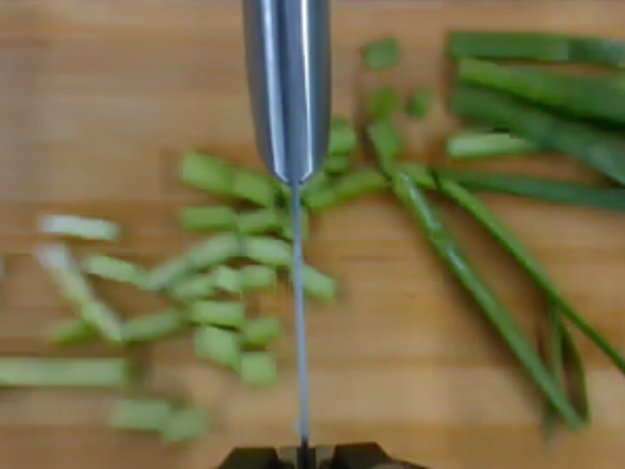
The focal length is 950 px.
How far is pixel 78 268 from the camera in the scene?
34.6cm

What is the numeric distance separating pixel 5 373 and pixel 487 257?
0.178 m

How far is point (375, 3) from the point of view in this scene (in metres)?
0.367

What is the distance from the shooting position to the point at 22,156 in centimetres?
35.8

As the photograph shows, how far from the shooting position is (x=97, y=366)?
33.7 cm

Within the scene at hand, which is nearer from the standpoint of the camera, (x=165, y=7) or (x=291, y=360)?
(x=291, y=360)

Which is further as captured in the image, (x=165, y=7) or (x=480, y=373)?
(x=165, y=7)

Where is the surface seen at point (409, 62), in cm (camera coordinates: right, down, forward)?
(3.7, -6.6, 36.2)

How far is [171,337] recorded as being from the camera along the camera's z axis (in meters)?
0.343

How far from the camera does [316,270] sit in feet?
1.138

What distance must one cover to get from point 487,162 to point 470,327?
6.2 centimetres

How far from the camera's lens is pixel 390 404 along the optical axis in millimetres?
344

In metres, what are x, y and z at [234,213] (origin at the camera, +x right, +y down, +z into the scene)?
(-0.029, -0.008, 0.348)

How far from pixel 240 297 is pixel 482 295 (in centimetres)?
8.7

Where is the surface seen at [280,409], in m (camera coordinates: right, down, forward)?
(-0.011, 0.063, 0.343)

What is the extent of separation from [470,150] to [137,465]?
0.166 metres

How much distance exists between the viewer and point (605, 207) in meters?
0.348

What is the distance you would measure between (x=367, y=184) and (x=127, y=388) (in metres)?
0.113

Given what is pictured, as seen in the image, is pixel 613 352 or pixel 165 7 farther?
pixel 165 7

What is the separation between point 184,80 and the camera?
365 millimetres

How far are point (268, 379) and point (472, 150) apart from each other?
11.3 cm
